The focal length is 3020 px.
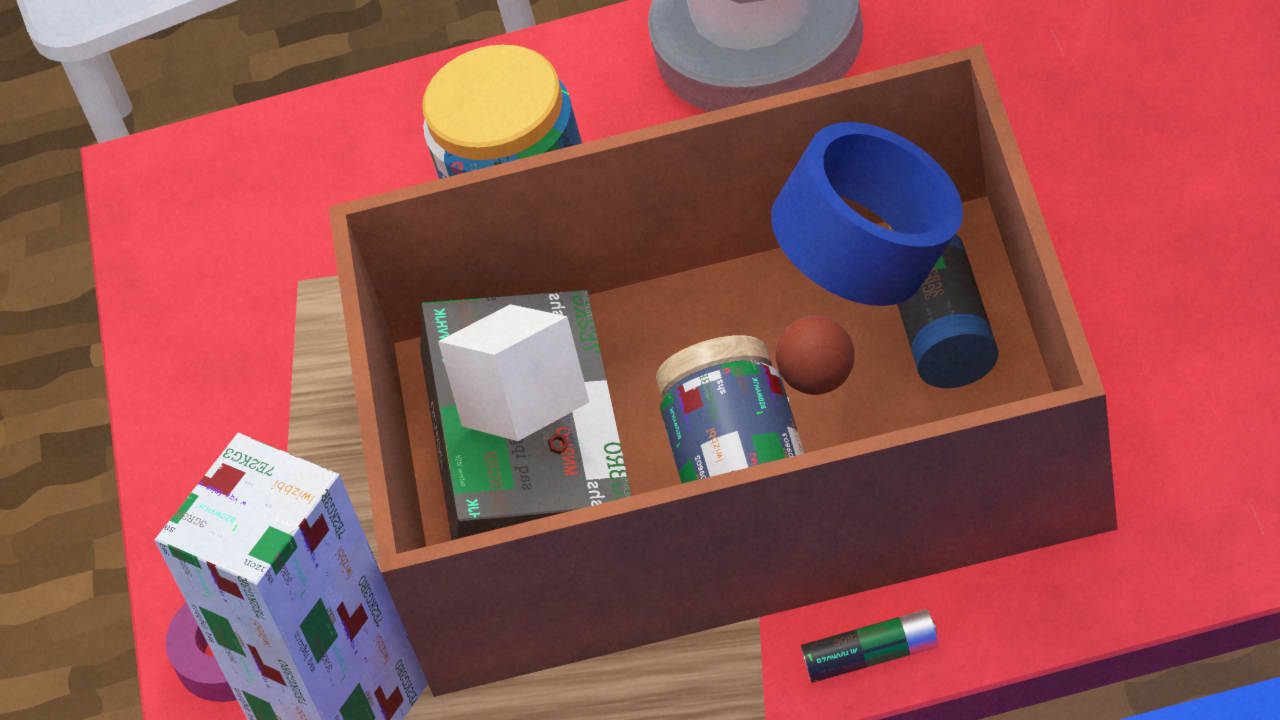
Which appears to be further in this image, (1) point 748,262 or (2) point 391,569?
(1) point 748,262

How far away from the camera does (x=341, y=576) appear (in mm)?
1525

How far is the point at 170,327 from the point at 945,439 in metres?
0.535

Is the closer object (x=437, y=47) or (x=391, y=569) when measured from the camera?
(x=391, y=569)

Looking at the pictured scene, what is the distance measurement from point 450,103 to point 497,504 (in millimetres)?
262

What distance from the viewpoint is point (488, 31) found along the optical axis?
3.159m

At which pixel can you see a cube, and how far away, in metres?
(514, 372), 1.613 metres

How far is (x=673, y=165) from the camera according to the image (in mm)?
1719

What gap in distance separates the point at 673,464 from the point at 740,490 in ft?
0.532

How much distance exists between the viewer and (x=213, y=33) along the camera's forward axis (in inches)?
127.14

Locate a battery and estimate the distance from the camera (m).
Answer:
(869, 645), 1.586 m

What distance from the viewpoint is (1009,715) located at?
100.03 inches

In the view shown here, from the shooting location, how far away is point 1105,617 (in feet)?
5.232

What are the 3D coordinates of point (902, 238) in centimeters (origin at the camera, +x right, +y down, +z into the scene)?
(14.1, -6.5, 162.8)

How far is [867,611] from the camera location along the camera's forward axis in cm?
162.3

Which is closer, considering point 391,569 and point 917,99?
point 391,569

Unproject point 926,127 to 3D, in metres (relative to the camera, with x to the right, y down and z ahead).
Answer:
(0.164, -0.133, 1.731)

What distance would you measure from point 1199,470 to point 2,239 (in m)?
1.747

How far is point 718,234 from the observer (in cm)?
177.0
